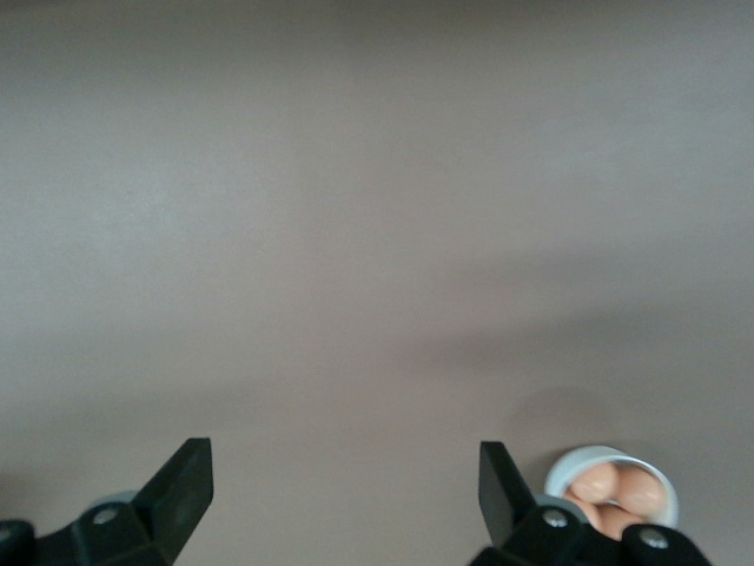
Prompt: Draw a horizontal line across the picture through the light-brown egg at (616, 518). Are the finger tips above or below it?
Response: Above

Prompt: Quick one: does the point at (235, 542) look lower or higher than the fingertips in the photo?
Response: Lower

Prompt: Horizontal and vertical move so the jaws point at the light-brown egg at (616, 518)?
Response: Right: 10 inches, down: 8 inches

